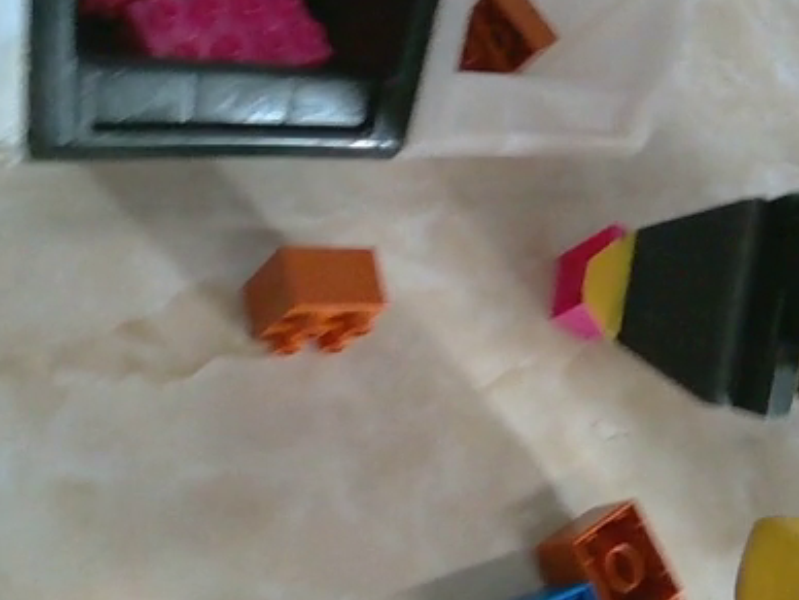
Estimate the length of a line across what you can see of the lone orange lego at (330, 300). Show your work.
Actual size ≈ 4.4 cm
Opposite edges: (244, 300), (386, 300)
Size in pixels = 386 - 244 = 142 px
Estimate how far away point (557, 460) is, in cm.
28.4
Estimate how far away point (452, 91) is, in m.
0.266
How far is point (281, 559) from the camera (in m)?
0.225
